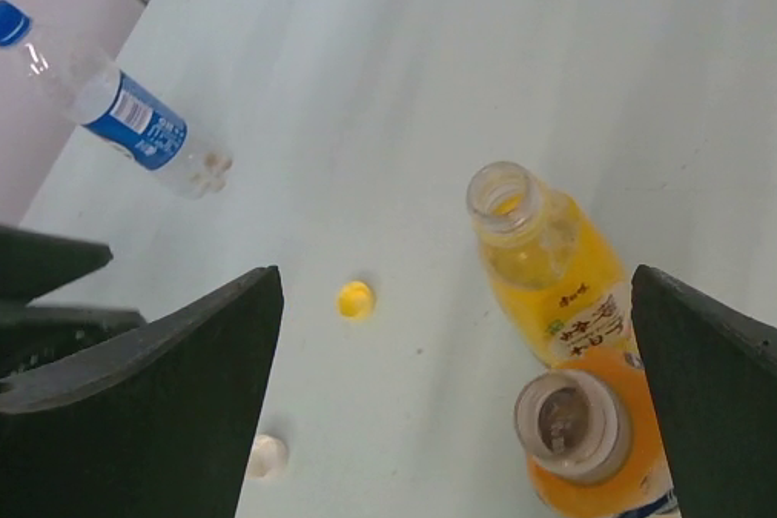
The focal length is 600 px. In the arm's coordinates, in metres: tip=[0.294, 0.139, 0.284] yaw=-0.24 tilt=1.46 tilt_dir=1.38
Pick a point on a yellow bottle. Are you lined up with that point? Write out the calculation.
Yellow bottle: pixel (584, 415)
Spot straight below the gripper: (632, 462)
Offset right in the image ≈ 0.013 m, after correcting for the viewing angle (in raw pixels, the point is left of the landing spot)
Offset up in the image ≈ -0.017 m, after correcting for the viewing angle (in raw pixels, the point is above the landing spot)
Image right, in the arm's axes = (cos(yaw), sin(yaw)) = (cos(-0.24), sin(-0.24)) = (0.971, -0.238)
Image up, in the arm's axes = (-sin(yaw), cos(yaw)) = (0.238, 0.971)
Move = offset right × image right + offset up × image up = 0.013 × (0.971, -0.238) + (-0.017) × (0.238, 0.971) = (0.009, -0.020) m
Goal = tip + move = (0.294, 0.139) + (0.009, -0.020) = (0.303, 0.119) m
Distance to move = √(0.009² + (-0.020)²) = 0.022 m
Lined up (within 0.02 m)? 0.022 ≥ 0.02, so no
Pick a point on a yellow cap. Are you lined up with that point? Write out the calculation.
Yellow cap: pixel (355, 300)
Spot straight below the gripper: (632, 462)
Offset right in the image ≈ -0.194 m
Offset up in the image ≈ 0.132 m
Image right, in the arm's axes = (cos(yaw), sin(yaw)) = (cos(-0.24), sin(-0.24)) = (0.971, -0.238)
Image up, in the arm's axes = (-sin(yaw), cos(yaw)) = (0.238, 0.971)
Move = offset right × image right + offset up × image up = -0.194 × (0.971, -0.238) + 0.132 × (0.238, 0.971) = (-0.157, 0.174) m
Goal = tip + move = (0.294, 0.139) + (-0.157, 0.174) = (0.137, 0.313) m
Distance to move = √((-0.157)² + 0.174²) = 0.234 m
Lined up (within 0.02 m)? 0.234 ≥ 0.02, so no
